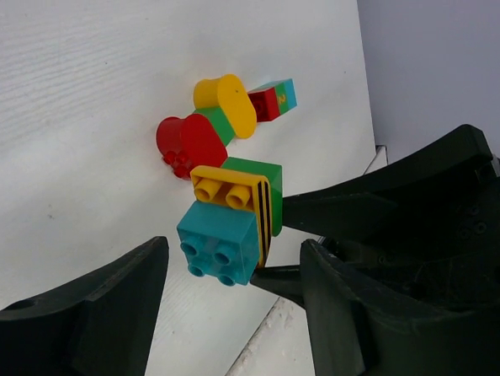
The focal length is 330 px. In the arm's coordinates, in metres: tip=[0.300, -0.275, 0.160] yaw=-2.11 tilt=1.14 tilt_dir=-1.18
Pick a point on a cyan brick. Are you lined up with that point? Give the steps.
Cyan brick: at (218, 244)
Spot straight below the gripper: (232, 244)
Gap right in the image ~ -0.010 m
Gap up in the image ~ 0.002 m
Image right, in the arm's axes = (cos(yaw), sin(yaw)) = (cos(-2.11), sin(-2.11)) = (-0.513, -0.858)
Image up, in the arm's axes = (-sin(yaw), cos(yaw)) = (0.858, -0.513)
Move = gap right * image right + gap up * image up = -0.010 * (-0.513, -0.858) + 0.002 * (0.858, -0.513) = (0.007, 0.008) m
New position = tip + move = (0.300, -0.275) + (0.007, 0.008) = (0.307, -0.267) m
Length of the move = sqrt(0.007**2 + 0.008**2) = 0.011 m
Lined up (within 0.02 m)? 0.011 < 0.02, so yes
